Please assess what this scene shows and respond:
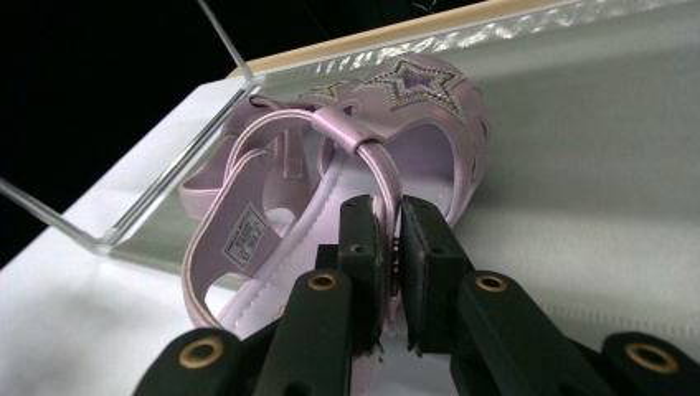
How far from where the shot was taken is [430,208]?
3.62 inches

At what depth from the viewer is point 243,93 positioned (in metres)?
0.442

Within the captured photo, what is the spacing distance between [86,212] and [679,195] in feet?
1.683

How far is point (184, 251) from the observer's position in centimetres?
26.6

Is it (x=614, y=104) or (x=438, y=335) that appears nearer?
(x=438, y=335)

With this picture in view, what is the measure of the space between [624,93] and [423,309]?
0.191 m

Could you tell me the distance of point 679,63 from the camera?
0.614 ft

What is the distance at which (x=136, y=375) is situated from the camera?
0.210m

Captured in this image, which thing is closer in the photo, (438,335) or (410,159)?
(438,335)

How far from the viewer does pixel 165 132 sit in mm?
477

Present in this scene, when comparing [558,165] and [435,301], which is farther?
[558,165]

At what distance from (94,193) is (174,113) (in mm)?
154

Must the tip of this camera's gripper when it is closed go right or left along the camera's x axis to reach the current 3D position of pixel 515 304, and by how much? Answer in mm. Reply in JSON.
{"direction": "right", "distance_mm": 20}

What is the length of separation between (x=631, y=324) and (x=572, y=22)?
0.716 ft

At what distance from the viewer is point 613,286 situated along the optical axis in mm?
132

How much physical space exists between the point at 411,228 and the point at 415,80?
0.260ft

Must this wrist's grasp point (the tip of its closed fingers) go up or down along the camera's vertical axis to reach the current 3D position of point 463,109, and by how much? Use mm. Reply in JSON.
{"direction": "up", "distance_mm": 41}

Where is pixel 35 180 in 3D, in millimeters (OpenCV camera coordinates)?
(-571, -31, 647)

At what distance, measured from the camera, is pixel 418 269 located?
0.076 m

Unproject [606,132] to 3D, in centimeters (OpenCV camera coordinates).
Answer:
(12.8, -3.2, 17.8)

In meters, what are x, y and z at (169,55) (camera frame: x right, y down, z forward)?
(-0.401, -0.317, 0.793)

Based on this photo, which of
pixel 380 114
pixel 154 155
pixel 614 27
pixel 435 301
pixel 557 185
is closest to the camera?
pixel 435 301

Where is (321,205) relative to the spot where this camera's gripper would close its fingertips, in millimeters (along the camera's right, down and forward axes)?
(-21, -3, 42)

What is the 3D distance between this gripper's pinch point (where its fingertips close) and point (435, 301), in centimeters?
4.2

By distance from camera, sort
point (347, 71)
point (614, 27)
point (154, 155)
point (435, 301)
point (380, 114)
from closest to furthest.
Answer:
point (435, 301)
point (380, 114)
point (614, 27)
point (347, 71)
point (154, 155)

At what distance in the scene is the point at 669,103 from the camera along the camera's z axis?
0.569 ft

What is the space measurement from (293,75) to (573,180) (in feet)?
1.047
